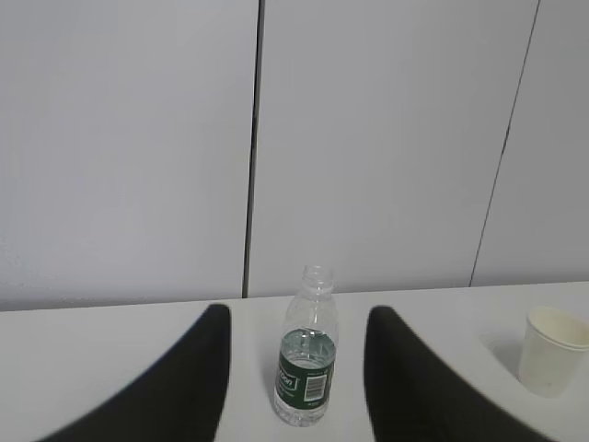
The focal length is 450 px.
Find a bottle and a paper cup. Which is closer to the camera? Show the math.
Bottle: at (309, 331), depth ~ 43.8 cm
Paper cup: at (557, 336), depth ~ 55.3 cm
Compare the depths: 43.8 < 55.3
Closer: bottle
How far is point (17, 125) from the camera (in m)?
0.539
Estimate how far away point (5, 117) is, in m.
0.533
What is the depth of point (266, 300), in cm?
68.5
